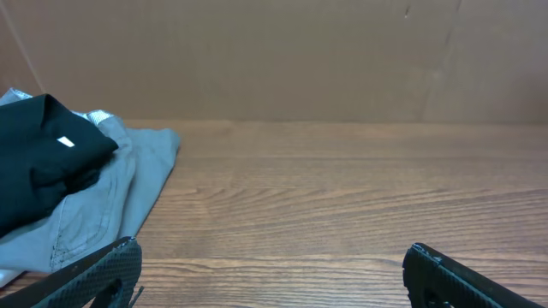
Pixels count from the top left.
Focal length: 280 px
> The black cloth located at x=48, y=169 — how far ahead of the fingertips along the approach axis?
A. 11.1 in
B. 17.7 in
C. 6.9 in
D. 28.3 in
C.
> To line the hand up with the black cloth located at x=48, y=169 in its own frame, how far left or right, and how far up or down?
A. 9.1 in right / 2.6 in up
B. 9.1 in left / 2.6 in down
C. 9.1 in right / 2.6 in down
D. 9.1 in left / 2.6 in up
B.
